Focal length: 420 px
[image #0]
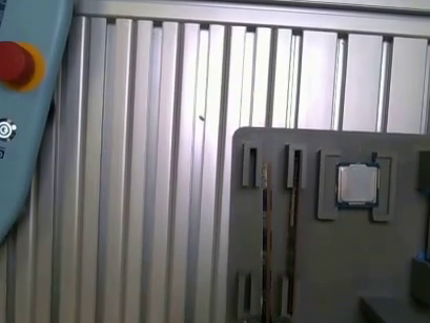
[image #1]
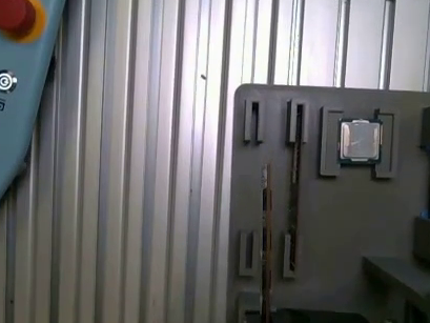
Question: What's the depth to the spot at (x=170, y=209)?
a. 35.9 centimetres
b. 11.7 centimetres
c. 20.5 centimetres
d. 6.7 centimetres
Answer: a.

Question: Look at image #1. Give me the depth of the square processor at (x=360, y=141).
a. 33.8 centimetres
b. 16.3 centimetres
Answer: a.

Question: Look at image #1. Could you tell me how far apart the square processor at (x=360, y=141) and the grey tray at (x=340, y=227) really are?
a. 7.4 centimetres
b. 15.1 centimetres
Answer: a.

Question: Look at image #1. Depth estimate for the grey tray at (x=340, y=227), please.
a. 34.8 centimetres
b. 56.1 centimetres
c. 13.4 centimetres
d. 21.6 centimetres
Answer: a.

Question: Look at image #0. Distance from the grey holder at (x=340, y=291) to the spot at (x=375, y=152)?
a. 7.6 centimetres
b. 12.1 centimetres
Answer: b.

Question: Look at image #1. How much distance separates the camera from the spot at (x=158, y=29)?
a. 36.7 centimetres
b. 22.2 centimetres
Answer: a.

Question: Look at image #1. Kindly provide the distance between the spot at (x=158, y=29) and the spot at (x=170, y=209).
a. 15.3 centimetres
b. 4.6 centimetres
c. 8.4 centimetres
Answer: a.

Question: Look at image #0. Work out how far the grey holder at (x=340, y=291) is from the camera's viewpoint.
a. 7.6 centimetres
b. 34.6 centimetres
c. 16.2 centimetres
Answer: b.

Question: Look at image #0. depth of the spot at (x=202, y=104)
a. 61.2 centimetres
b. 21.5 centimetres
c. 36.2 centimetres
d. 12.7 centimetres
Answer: c.

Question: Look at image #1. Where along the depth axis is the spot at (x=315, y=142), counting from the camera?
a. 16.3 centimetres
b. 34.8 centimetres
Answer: b.

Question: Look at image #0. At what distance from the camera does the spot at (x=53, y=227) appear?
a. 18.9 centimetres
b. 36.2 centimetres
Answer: b.

